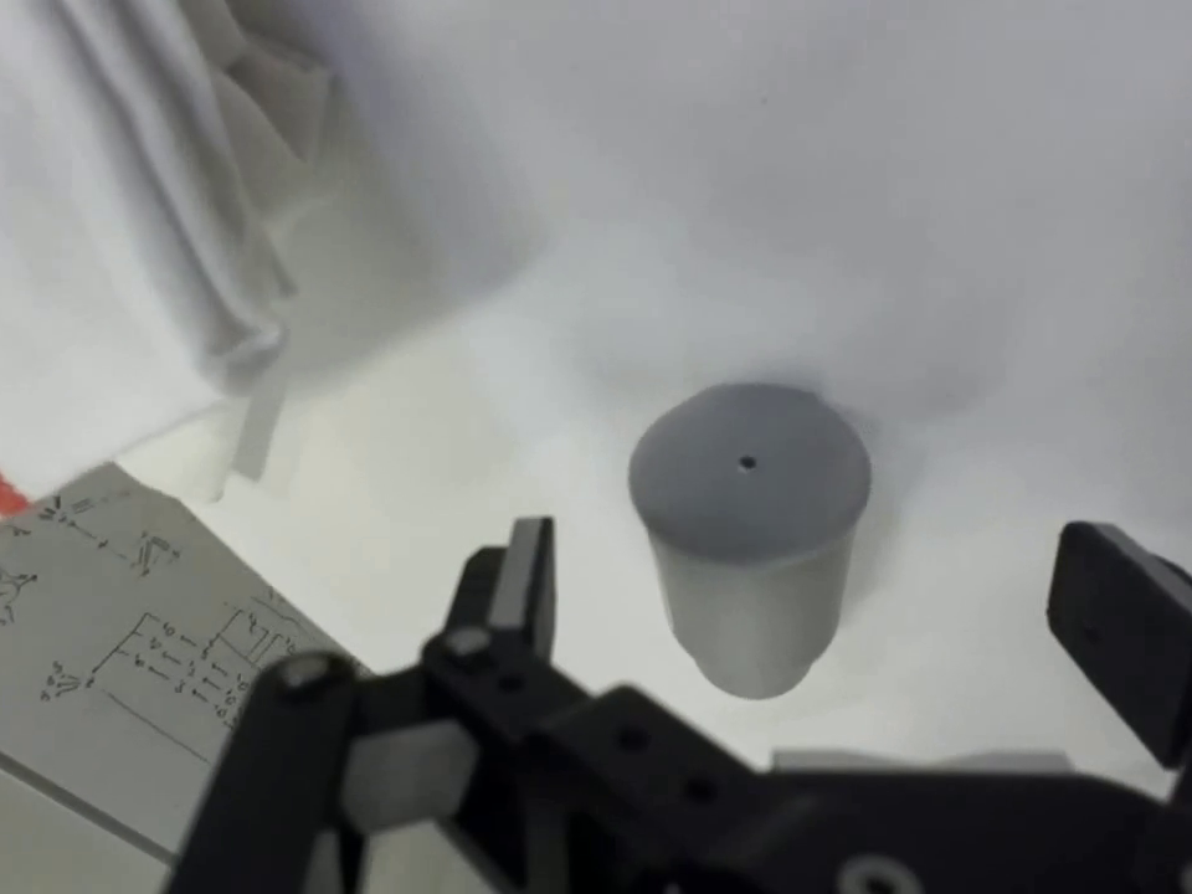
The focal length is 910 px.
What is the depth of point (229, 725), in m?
1.340
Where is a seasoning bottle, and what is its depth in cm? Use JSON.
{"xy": [749, 515], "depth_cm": 16.6}
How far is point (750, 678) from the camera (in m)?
0.198
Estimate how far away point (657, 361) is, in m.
0.196
